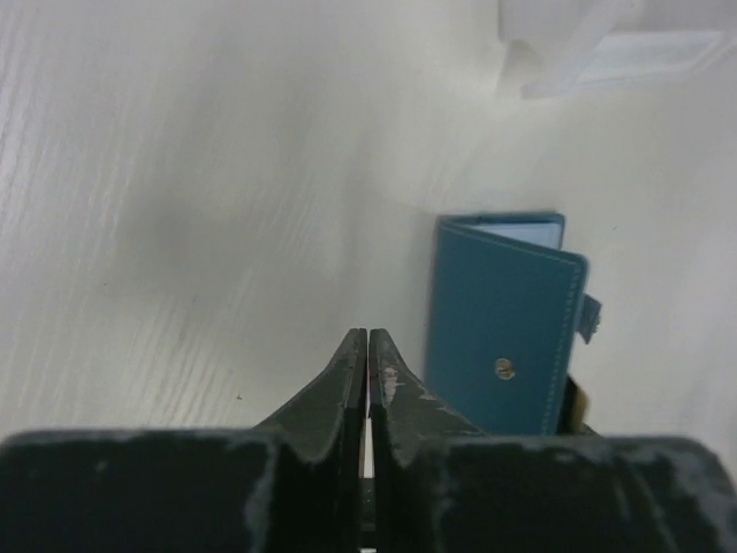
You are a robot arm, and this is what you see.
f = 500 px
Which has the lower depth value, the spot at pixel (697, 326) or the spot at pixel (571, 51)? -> The spot at pixel (571, 51)
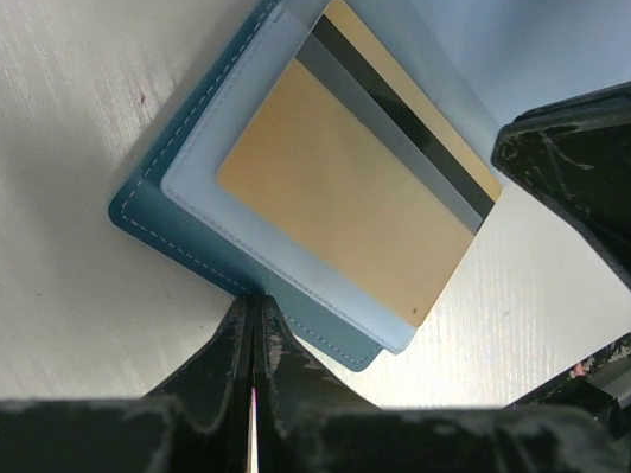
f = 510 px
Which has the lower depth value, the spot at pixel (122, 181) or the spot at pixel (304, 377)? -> The spot at pixel (304, 377)
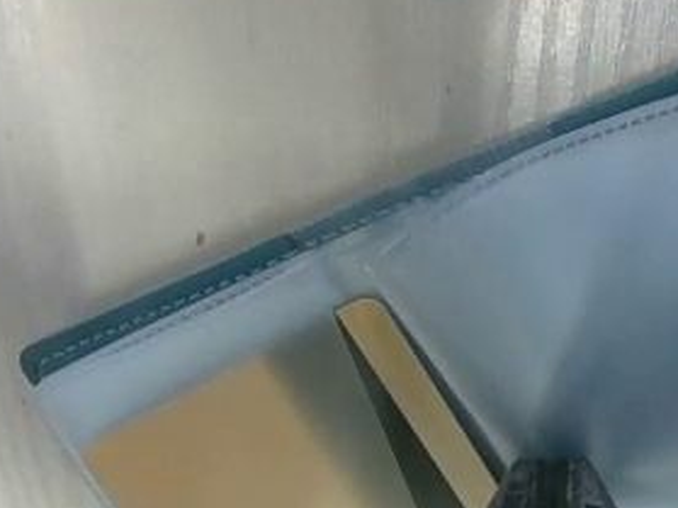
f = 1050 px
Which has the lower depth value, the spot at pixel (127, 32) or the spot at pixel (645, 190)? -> The spot at pixel (645, 190)
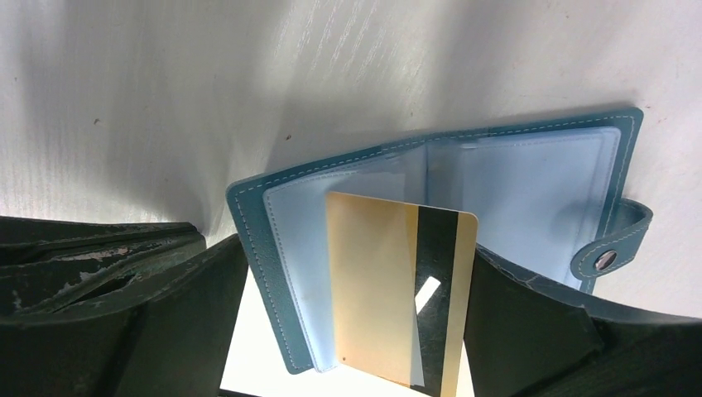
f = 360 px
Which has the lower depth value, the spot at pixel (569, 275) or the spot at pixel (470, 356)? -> The spot at pixel (470, 356)
